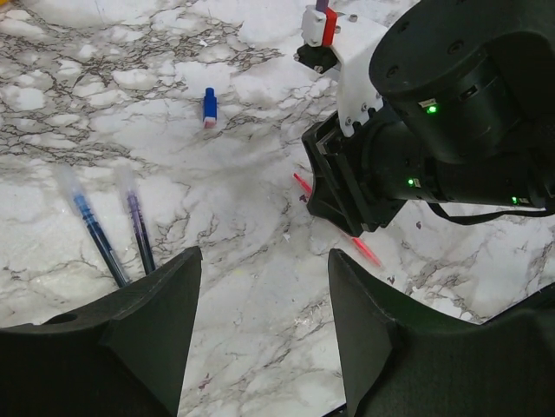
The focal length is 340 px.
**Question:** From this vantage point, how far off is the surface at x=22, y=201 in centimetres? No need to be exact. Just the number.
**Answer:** 28

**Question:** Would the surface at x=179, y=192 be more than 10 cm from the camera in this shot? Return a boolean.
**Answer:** True

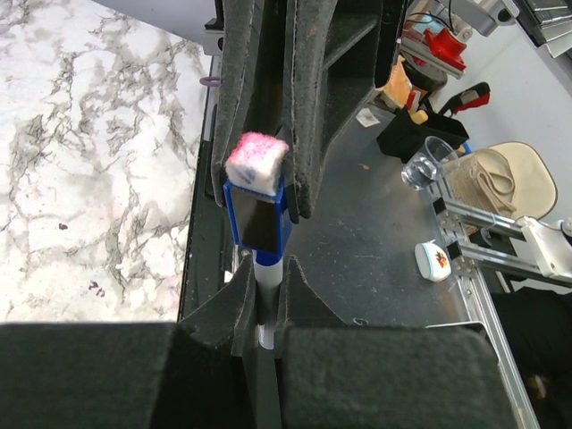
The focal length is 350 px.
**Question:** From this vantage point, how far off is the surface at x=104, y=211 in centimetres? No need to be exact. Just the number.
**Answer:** 43

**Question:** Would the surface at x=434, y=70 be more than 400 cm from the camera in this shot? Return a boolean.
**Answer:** False

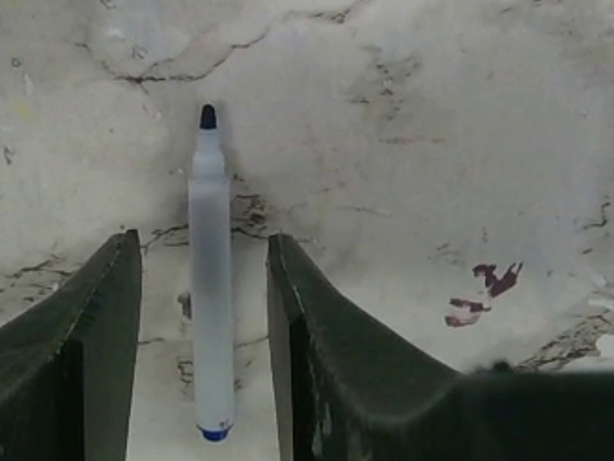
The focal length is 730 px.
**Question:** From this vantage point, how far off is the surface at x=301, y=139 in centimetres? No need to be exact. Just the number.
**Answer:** 16

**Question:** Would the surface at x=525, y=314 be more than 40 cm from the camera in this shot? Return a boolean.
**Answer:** False

